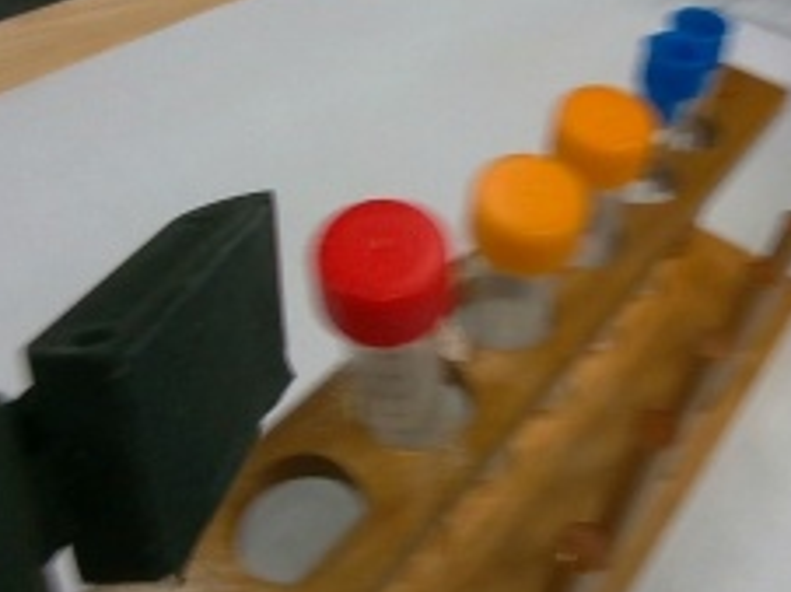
Query: Sweeping the orange-capped tube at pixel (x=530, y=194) away from the red cap at pixel (x=379, y=246) means moving it which way in the image, left or right?
Result: right
Query: The orange-capped tube sits toward which compass direction, west or east, if this photo was taken with the camera level and looking north?
Result: east
